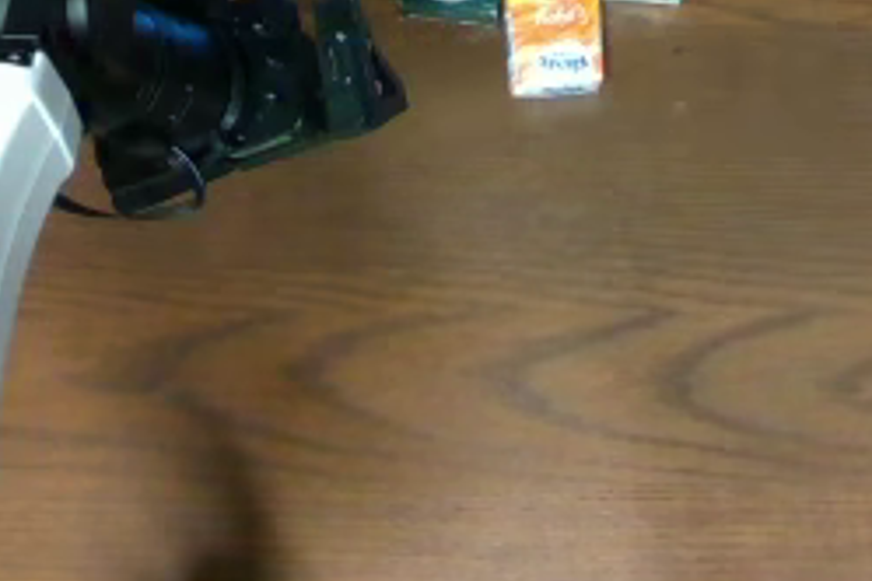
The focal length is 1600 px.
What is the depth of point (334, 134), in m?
0.679
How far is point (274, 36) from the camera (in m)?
0.675
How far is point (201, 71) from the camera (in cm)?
64.8
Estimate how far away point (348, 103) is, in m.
0.679
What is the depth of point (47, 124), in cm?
50.6
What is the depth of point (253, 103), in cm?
67.3
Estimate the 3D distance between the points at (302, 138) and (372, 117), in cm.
3.2
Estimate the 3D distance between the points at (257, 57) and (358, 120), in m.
0.051
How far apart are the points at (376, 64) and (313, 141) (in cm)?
6.9
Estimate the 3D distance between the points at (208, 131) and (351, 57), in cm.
6.7
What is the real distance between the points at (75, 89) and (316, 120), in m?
0.158
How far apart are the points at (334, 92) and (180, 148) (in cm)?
6.8
